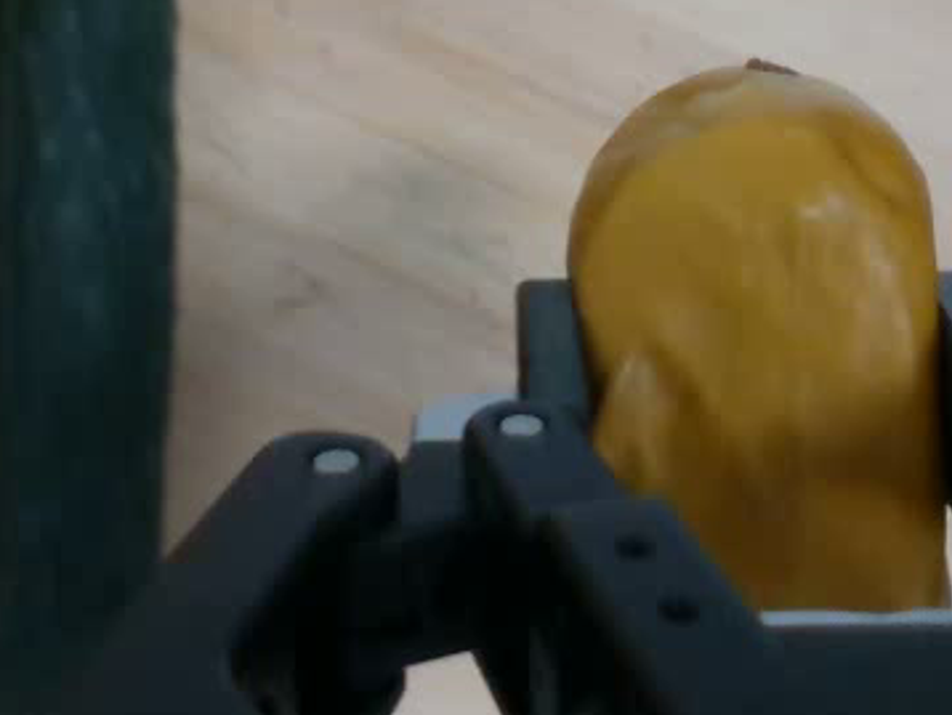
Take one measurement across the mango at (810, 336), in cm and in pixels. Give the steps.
Real size ≈ 3.9 cm
Edges: (586, 346), (937, 331)
Size in the image = √((937 − 586)² + (346 − 331)²) = 351 px
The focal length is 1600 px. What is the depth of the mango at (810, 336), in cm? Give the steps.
Depth = focal length × real size ÷ size in the image = 1600 × 3.9 ÷ 351 = 17.8 cm
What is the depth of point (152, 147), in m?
0.298
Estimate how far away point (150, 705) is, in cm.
10.8
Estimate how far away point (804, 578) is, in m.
0.168
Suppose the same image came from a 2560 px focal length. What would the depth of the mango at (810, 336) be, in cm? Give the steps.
Depth = focal length × real size ÷ size in the image = 2560 × 3.9 ÷ 351 = 28.4 cm
